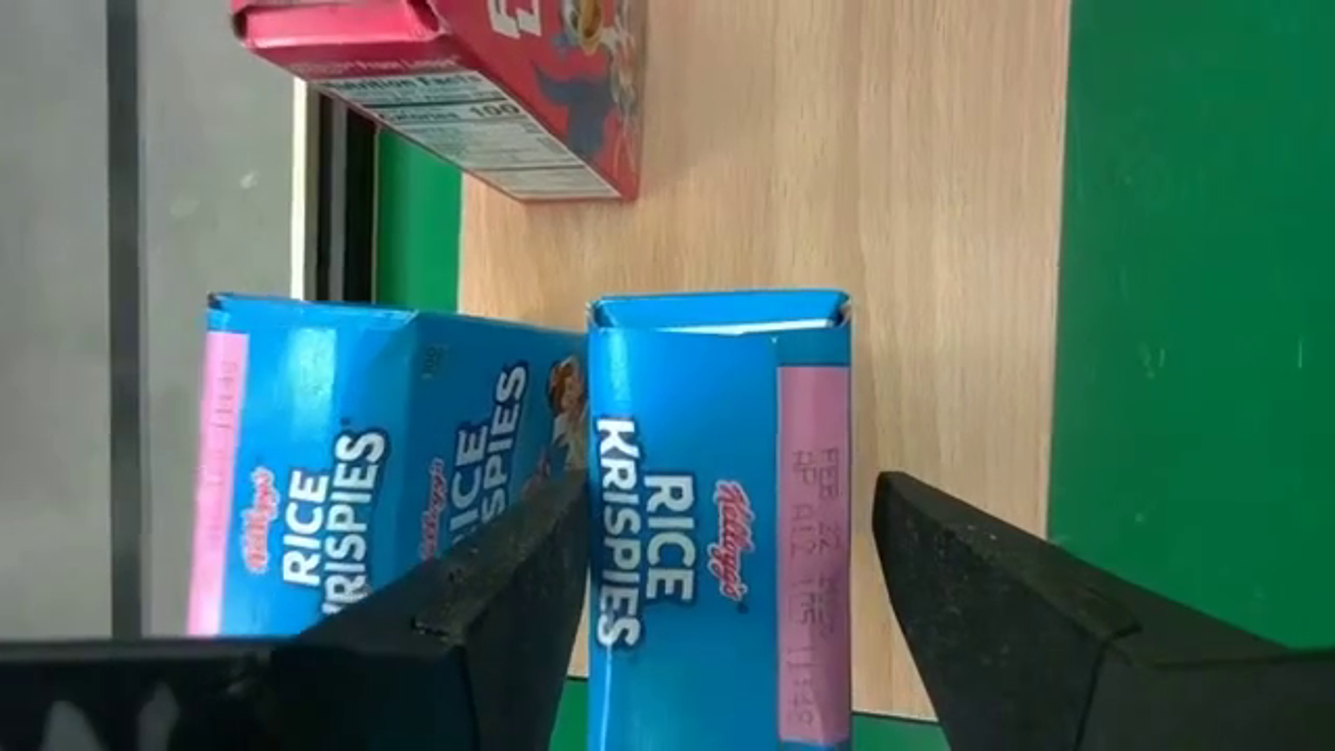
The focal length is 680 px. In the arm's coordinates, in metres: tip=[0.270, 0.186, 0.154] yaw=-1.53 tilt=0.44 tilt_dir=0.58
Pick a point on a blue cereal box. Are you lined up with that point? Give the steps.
Blue cereal box: at (720, 364)
Spot straight below the gripper: (735, 500)
Offset right in the image ≈ 0.000 m
Offset up in the image ≈ 0.022 m
Image right, in the arm's axes = (cos(yaw), sin(yaw)) = (cos(-1.53), sin(-1.53)) = (0.041, -0.999)
Image up, in the arm's axes = (-sin(yaw), cos(yaw)) = (0.999, 0.041)
Move = offset right * image right + offset up * image up = 0.000 * (0.041, -0.999) + 0.022 * (0.999, 0.041) = (0.022, 0.001) m
Target = tip + move = (0.270, 0.186) + (0.022, 0.001) = (0.292, 0.187) m
Length of the move = sqrt(0.022^2 + 0.001^2) = 0.022 m
Lined up (within 0.02 m)? 0.022 >= 0.02, so no
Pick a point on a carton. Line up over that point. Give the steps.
Carton: at (497, 80)
Spot straight below the gripper: (735, 500)
Offset right in the image ≈ -0.047 m
Offset up in the image ≈ 0.078 m
Image right, in the arm's axes = (cos(yaw), sin(yaw)) = (cos(-1.53), sin(-1.53)) = (0.041, -0.999)
Image up, in the arm's axes = (-sin(yaw), cos(yaw)) = (0.999, 0.041)
Move = offset right * image right + offset up * image up = -0.047 * (0.041, -0.999) + 0.078 * (0.999, 0.041) = (0.076, 0.050) m
Target = tip + move = (0.270, 0.186) + (0.076, 0.050) = (0.346, 0.236) m
Length of the move = sqrt(0.076^2 + 0.050^2) = 0.091 m
Already lined up (within 0.02 m)? 0.091 >= 0.02, so no
